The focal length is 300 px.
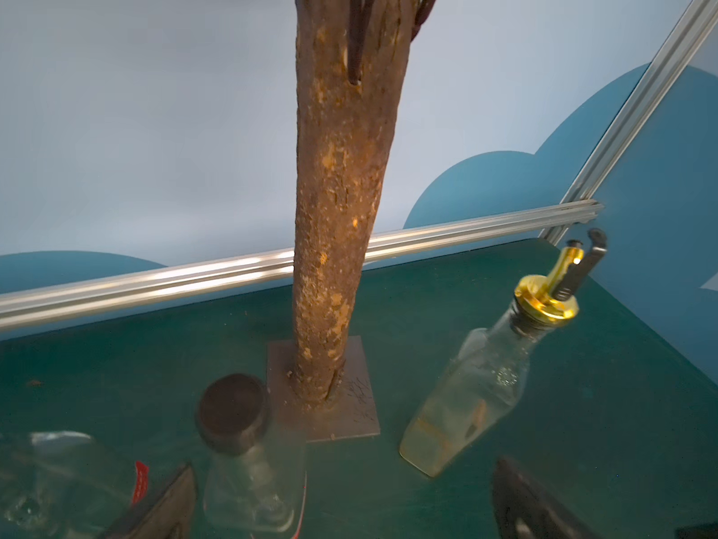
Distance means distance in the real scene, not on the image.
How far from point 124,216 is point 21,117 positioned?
4.58 inches

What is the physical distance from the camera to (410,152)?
477mm

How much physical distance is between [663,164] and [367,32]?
68.0cm

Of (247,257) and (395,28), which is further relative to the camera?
(247,257)

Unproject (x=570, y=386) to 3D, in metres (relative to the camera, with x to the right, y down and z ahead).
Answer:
(0.314, 0.164, 0.456)

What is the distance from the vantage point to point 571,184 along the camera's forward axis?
67.5 centimetres

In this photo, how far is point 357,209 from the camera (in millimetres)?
186

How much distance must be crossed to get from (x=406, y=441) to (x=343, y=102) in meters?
0.323

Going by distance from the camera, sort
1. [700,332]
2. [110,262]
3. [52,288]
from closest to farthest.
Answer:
[52,288] → [110,262] → [700,332]

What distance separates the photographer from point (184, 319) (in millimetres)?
434

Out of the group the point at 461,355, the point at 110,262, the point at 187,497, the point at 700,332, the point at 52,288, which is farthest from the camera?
the point at 700,332

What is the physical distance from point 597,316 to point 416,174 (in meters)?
0.413

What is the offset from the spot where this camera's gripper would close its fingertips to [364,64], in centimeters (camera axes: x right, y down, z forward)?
(0.7, -13.8, 4.4)

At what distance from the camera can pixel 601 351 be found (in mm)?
512

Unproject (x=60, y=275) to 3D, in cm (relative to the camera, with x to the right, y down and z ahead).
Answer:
(-38.6, 0.7, 36.9)

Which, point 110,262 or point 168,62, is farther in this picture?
point 110,262

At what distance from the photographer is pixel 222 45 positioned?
11.94 inches

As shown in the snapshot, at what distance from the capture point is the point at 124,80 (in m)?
0.288

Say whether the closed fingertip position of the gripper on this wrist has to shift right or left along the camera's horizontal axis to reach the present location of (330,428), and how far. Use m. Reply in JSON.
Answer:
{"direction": "left", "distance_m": 0.031}

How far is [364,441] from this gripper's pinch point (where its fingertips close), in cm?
29.9

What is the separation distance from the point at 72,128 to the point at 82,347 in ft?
0.859

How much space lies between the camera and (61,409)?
1.069 feet

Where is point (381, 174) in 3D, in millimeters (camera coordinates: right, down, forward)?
(13, -52, 185)

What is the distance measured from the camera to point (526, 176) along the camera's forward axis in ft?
1.990

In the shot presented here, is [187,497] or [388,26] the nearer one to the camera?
[187,497]

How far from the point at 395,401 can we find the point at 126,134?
42.5cm

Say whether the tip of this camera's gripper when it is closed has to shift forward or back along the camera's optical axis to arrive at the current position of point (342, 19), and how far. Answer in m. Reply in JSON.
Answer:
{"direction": "forward", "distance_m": 0.034}
